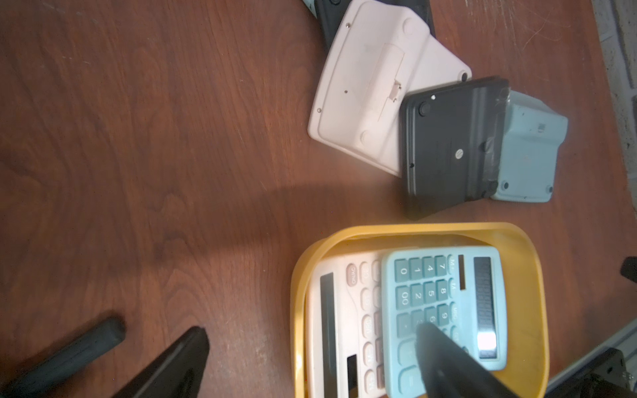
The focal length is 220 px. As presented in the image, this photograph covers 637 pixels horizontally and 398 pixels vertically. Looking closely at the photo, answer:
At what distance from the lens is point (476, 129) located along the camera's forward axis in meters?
0.22

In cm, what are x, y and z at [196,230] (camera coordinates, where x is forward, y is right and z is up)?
(18.1, -9.5, -1.9)

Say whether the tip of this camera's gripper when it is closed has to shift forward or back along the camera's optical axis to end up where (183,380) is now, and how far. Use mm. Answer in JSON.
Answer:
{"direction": "back", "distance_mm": 23}

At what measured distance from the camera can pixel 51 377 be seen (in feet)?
0.45

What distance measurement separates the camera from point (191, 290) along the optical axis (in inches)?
6.94

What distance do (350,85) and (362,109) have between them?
2.2 centimetres

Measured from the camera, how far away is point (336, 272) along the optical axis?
6.26 inches

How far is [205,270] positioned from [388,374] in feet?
0.51

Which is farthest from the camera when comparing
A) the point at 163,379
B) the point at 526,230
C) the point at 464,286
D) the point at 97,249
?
the point at 526,230

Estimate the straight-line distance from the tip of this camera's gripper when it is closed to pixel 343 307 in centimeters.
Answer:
6.9

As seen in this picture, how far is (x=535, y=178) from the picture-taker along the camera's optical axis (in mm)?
303

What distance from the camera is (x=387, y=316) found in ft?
0.53

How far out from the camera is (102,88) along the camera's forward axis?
16.8cm

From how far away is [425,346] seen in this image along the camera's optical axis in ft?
0.29

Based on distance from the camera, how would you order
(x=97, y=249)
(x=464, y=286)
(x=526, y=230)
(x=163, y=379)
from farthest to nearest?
(x=526, y=230)
(x=464, y=286)
(x=97, y=249)
(x=163, y=379)

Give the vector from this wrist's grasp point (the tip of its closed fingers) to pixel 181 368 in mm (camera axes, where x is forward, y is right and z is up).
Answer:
(-25, -42, 2)

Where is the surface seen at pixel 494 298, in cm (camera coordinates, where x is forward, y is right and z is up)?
(19.7, 16.0, -7.7)

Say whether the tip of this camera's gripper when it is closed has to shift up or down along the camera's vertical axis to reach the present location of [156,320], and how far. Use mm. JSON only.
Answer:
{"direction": "down", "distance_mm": 31}

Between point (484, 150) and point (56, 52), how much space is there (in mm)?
365

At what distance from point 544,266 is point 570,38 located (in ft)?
1.21

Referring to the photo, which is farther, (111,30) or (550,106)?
(550,106)

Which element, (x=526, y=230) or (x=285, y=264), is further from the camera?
(x=526, y=230)

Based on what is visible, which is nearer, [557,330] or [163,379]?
[163,379]

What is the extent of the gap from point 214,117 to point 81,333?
17.5cm

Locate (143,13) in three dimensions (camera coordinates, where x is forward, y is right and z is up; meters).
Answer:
(0.181, -0.137, 0.145)

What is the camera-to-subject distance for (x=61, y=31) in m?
0.16

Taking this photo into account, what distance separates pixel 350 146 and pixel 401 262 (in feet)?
0.33
